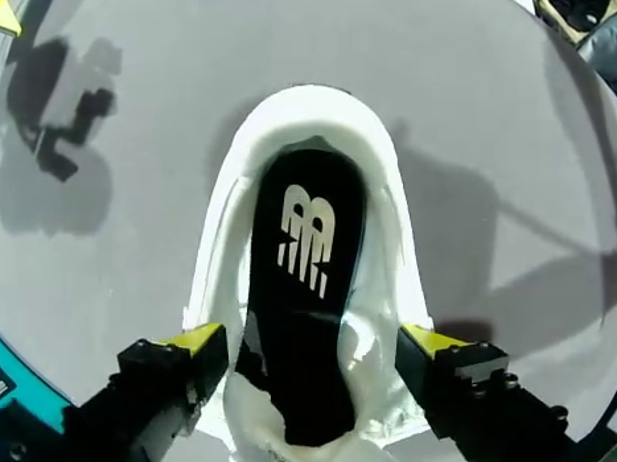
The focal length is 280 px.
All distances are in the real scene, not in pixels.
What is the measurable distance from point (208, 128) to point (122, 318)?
17.2 cm

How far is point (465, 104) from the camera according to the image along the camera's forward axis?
0.182 m

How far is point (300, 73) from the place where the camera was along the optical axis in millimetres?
178

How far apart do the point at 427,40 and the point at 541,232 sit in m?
0.201

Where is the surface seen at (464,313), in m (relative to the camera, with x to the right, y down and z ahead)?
(0.128, 0.069, 0.199)

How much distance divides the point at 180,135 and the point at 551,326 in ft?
1.307

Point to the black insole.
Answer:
[309,296]

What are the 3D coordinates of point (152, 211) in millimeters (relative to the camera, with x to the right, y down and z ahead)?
(-116, -14, 185)

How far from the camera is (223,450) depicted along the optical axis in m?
0.207

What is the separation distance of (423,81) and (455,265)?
0.479ft

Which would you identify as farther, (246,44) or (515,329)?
(515,329)

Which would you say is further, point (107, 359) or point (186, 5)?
point (107, 359)

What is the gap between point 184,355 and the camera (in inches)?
2.69

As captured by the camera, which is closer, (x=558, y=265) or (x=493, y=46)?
(x=493, y=46)

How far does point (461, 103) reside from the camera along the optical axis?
18.2cm

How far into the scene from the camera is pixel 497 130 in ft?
0.604

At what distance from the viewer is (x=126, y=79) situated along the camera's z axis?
6.79 inches

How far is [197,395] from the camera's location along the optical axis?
0.072m
